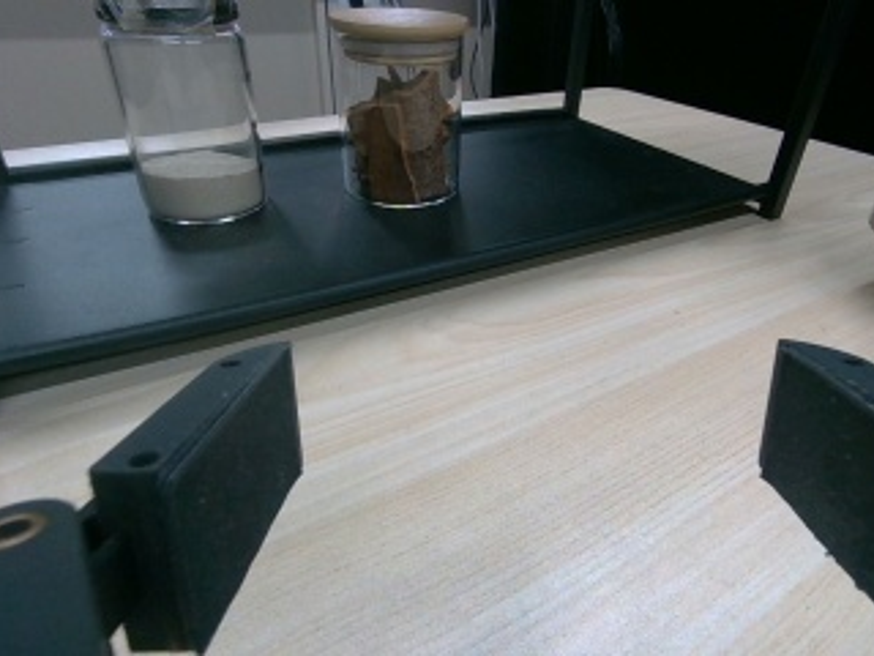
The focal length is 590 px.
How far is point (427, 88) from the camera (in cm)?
28.4
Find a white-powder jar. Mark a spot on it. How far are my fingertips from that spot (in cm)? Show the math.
Where the fingertips would meet: at (532, 367), depth: about 11.4 cm
White-powder jar: at (184, 116), depth: about 25.4 cm
Ahead = object depth - fingertip depth = 25.4 - 11.4 = 14.0 cm
Right of the fingertips: about -13.8 cm
Down from the fingertips: about -9.9 cm
Straight-line distance = sqrt(ahead^2 + right^2 + down^2) = sqrt(14.0^2 + (-13.8)^2 + (-9.9)^2) = 22.0 cm
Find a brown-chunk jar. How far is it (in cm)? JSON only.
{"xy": [400, 113], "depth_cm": 28.6}
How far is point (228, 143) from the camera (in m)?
0.269
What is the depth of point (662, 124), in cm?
53.9
